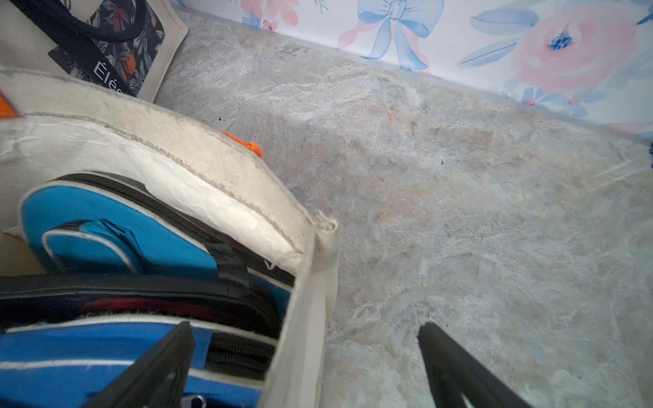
1. Identify whether the canvas bag seen at <80, 128> is left or right of the gripper in the image.
Left!
2. What's the distance to the canvas bag seen at <80, 128> from the camera position?
I'd estimate 173 mm.
